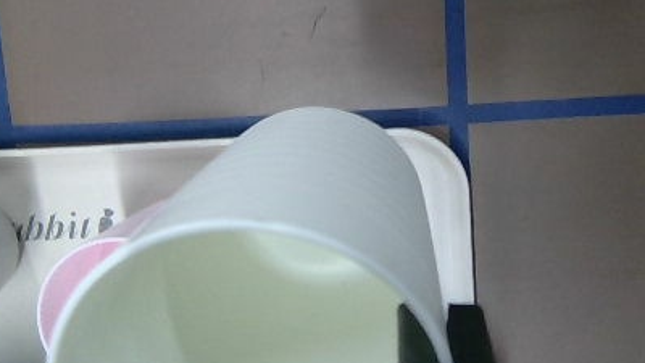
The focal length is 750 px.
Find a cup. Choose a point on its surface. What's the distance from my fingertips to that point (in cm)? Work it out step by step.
Where the fingertips would meet: pixel (450, 348), depth ~ 16.0 cm
Cup: pixel (250, 302), depth ~ 20.5 cm
Forward = object depth - fingertip depth = 20.5 - 16.0 = 4.5 cm
Right of the fingertips ~ -5.1 cm
Down from the fingertips ~ 0.3 cm
Total distance = sqrt(forward**2 + right**2 + down**2) = sqrt(4.5**2 + (-5.1)**2 + 0.3**2) = 6.8 cm
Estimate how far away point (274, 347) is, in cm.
20.1
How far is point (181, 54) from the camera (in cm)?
38.3
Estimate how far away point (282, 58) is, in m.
0.381
